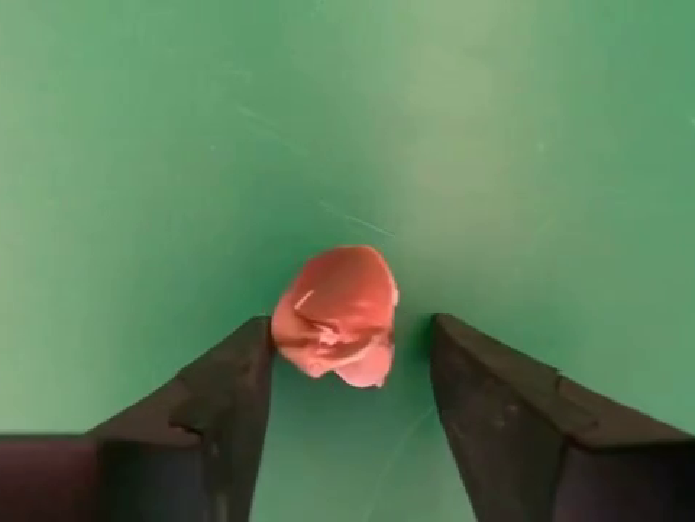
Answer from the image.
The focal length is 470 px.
### Work out how far the spot at [514, 344] is from the camera's viewpoint.
About 11.6 cm

### Work out how far the spot at [70, 237] is from the camera's viewpoint.
About 11.0 cm

### Work out how far the spot at [385, 25] is from the camera's viewpoint.
About 11.2 cm

### Work out how far the spot at [440, 400] is from the camera's viewpoint.
About 10.6 cm

